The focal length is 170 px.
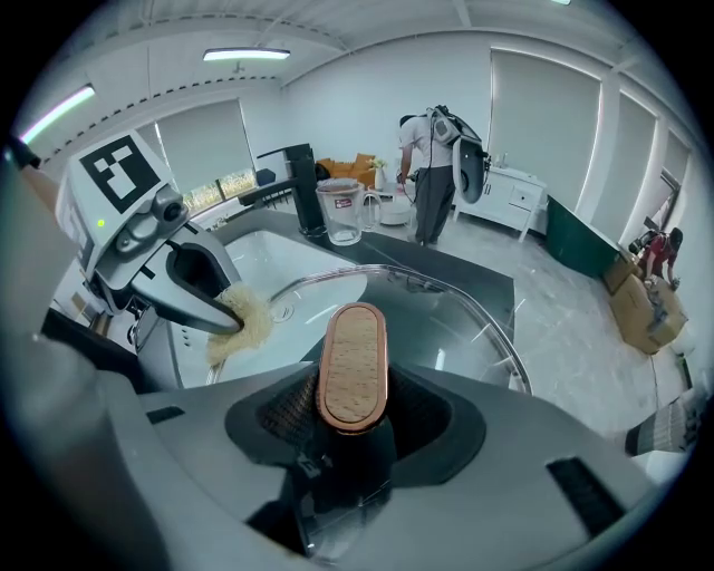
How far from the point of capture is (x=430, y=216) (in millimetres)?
1276

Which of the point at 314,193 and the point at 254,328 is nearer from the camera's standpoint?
the point at 254,328

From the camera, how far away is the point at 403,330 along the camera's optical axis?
0.598 feet

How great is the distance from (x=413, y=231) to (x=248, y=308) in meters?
2.008

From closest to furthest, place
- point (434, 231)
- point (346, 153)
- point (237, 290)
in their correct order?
1. point (237, 290)
2. point (434, 231)
3. point (346, 153)

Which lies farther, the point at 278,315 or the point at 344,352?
the point at 278,315

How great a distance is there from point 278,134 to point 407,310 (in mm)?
4848

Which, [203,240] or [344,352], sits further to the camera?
[203,240]

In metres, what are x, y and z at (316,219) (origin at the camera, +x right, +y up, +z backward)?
(-0.090, 0.141, -0.356)

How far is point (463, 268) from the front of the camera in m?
0.244

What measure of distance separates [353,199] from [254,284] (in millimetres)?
231

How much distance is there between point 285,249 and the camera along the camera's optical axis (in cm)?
35.3

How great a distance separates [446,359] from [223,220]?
1.921m

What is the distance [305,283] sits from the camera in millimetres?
240

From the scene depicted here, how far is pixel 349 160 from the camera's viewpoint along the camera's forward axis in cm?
285.7

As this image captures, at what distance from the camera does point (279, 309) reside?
221mm

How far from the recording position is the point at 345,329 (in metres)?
0.098

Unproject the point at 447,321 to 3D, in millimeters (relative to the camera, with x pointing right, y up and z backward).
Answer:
(106, -45, -180)

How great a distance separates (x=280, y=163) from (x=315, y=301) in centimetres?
464.6

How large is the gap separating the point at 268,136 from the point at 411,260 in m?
4.723

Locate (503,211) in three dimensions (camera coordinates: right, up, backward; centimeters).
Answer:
(176.2, 85.9, -156.0)

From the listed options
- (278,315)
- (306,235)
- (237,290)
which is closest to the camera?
(237,290)

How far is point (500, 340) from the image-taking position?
14.4 cm
